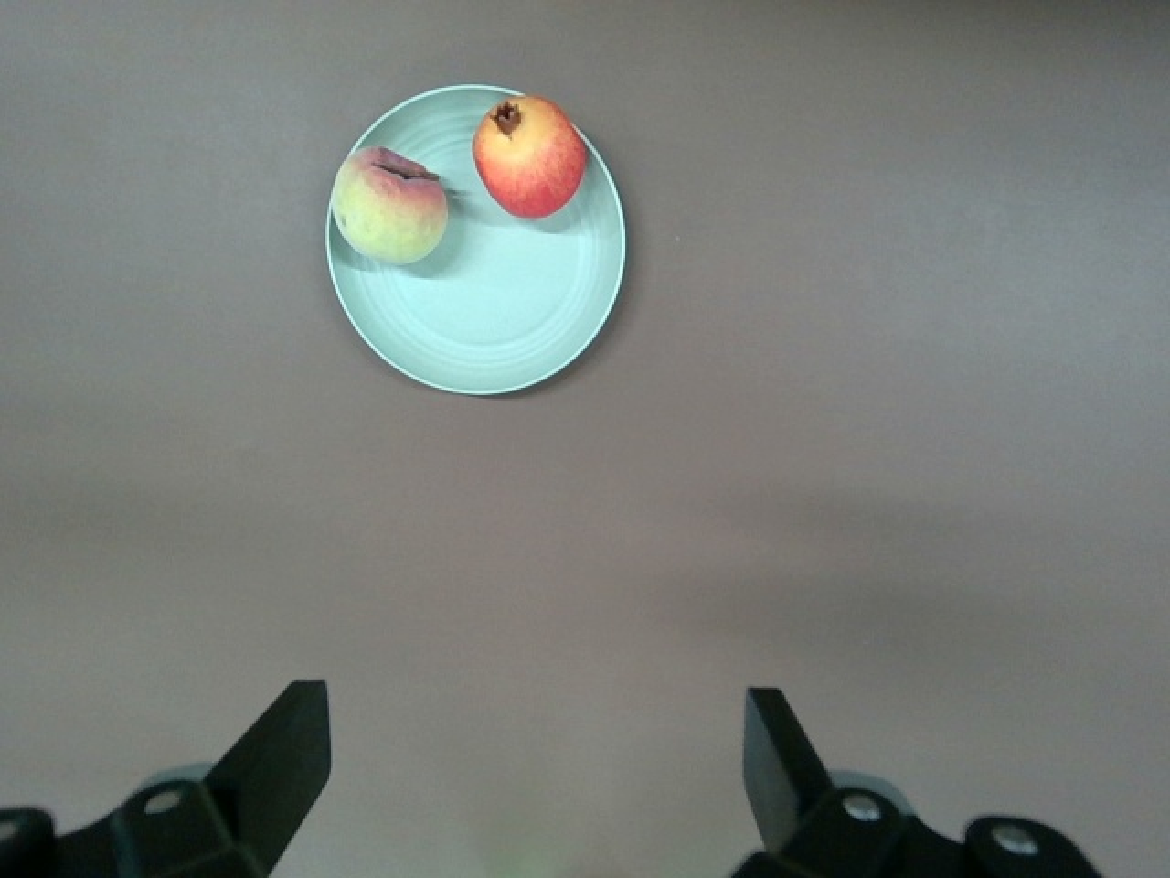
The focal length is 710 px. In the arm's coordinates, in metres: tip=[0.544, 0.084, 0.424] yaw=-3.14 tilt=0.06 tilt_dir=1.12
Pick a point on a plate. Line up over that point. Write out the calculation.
Plate: pixel (505, 302)
Going straight down, the gripper lands at: (584, 428)
Error right in the image ≈ -0.061 m
Error up in the image ≈ 0.101 m
Image right, in the arm's axes = (cos(yaw), sin(yaw)) = (cos(-3.14), sin(-3.14)) = (-1.000, -0.002)
Image up, in the arm's axes = (-sin(yaw), cos(yaw)) = (0.002, -1.000)
Move = error right × image right + error up × image up = -0.061 × (-1.000, -0.002) + 0.101 × (0.002, -1.000) = (0.061, -0.101) m
Goal = tip + move = (0.544, 0.084) + (0.061, -0.101) = (0.605, -0.017) m
Distance to move = √(0.061² + (-0.101)²) = 0.118 m
Lined up before the move (within 0.02 m)? 0.118 ≥ 0.02, so no
